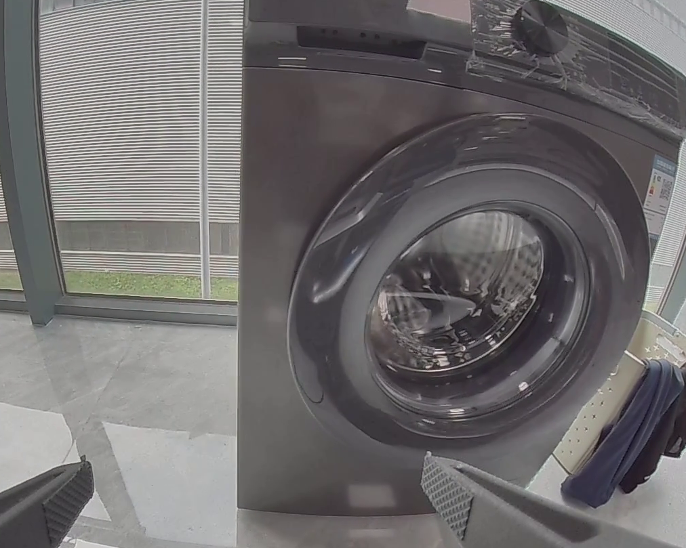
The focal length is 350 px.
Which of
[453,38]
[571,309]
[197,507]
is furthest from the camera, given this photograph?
[197,507]

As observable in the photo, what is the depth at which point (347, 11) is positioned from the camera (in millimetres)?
280

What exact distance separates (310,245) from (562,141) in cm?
30.7

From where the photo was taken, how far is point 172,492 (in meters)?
0.565

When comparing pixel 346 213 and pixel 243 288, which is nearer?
pixel 346 213

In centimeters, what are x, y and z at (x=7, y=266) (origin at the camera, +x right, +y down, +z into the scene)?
(-126.9, -4.3, 95.8)

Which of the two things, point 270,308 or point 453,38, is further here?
point 270,308

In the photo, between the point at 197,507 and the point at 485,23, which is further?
the point at 197,507

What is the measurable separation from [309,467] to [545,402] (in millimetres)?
388

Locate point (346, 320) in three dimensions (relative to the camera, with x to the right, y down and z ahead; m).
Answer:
(0.004, 0.051, 0.390)

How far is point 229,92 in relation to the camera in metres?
0.943

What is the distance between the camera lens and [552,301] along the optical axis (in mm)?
481

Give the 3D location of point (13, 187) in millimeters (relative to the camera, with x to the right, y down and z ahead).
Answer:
(-986, -289, 760)

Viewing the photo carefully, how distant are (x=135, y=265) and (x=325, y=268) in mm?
1020

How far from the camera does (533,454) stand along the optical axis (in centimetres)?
59.3

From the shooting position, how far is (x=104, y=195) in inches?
38.48

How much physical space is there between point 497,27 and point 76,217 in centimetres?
126.4

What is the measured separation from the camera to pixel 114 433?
25.52 inches

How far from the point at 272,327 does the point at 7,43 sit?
1.147 m

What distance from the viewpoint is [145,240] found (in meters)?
1.067

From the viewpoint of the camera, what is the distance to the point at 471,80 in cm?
32.6

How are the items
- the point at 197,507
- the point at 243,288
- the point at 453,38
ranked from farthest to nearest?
1. the point at 197,507
2. the point at 243,288
3. the point at 453,38

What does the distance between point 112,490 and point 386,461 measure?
1.752ft
